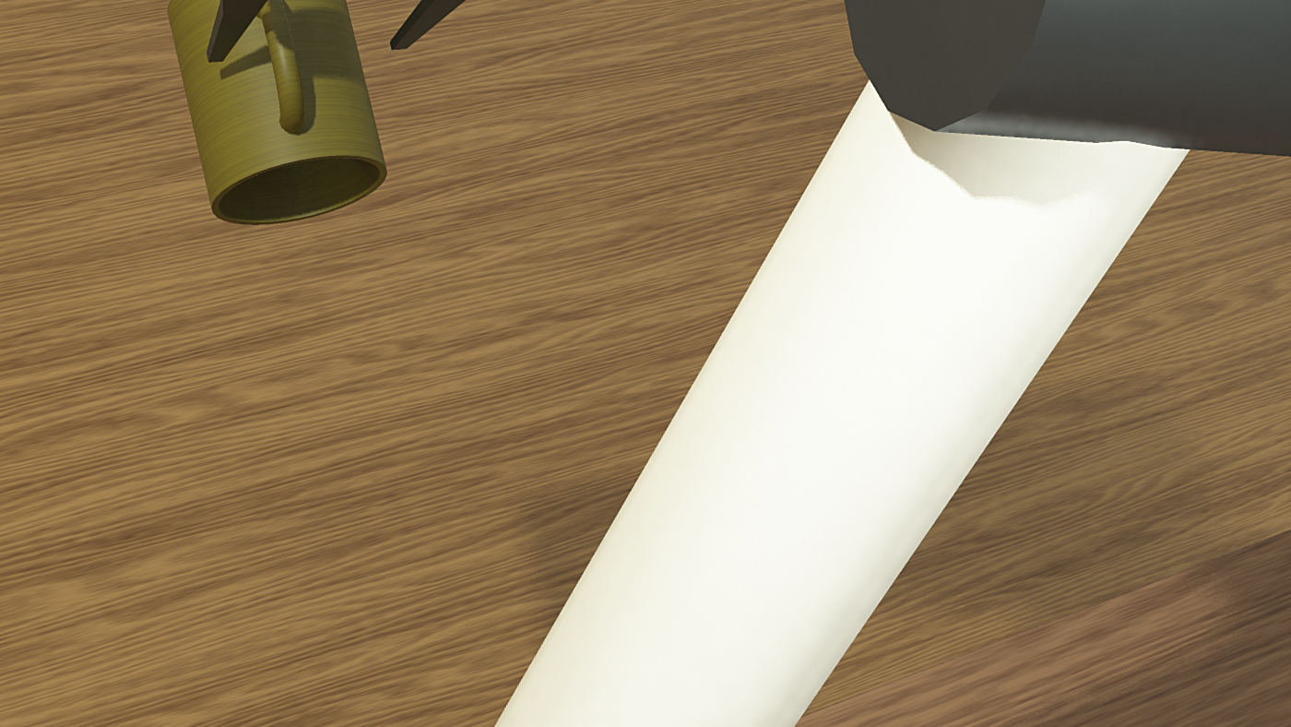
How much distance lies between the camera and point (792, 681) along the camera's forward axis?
3.327 ft

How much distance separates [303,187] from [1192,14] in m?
0.694

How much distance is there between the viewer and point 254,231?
9.752 feet

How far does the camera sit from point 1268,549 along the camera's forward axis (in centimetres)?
167.7

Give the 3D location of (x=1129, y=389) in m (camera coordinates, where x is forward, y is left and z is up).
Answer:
(3.227, -0.464, -0.025)

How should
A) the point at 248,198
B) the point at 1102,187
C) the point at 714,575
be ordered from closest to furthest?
the point at 1102,187 → the point at 714,575 → the point at 248,198

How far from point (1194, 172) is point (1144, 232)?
161 millimetres

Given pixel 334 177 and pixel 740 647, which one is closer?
pixel 740 647

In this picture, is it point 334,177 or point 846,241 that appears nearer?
point 846,241

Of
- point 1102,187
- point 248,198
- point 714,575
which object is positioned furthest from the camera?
point 248,198

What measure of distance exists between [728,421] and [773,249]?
1.98 inches

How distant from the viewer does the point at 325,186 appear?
4.716 feet

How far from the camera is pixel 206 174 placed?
139.3 cm

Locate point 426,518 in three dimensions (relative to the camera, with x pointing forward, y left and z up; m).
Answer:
(2.749, 0.179, -0.126)

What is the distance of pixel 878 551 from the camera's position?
3.181 feet

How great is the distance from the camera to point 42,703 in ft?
8.042

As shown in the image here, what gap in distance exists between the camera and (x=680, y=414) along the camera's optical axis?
39.19 inches

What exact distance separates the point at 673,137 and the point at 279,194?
1889mm

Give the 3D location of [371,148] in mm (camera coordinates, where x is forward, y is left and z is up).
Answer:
(1389, 113, 88)

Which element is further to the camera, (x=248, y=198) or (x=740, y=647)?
(x=248, y=198)

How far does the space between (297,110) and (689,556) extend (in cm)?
42.7

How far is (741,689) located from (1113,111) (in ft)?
0.861

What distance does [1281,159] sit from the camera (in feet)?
12.049
